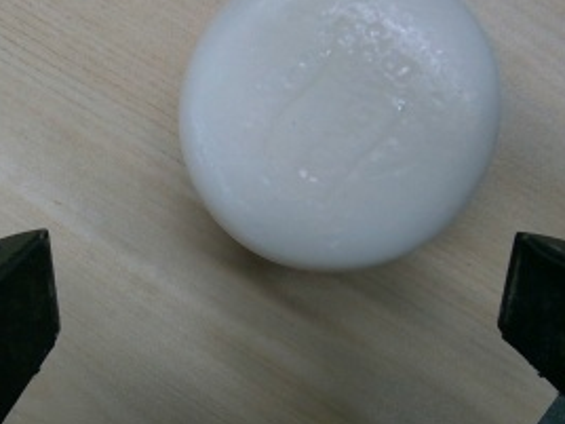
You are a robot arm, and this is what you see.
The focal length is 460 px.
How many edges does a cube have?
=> 12 edges
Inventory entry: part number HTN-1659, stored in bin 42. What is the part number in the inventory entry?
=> HTN-1659
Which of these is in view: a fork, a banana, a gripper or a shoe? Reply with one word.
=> Gripper
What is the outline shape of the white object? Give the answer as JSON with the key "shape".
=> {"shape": "round"}
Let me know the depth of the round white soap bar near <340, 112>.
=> 8.9 cm
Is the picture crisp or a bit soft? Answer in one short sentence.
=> The picture is a bit soft and grainy.
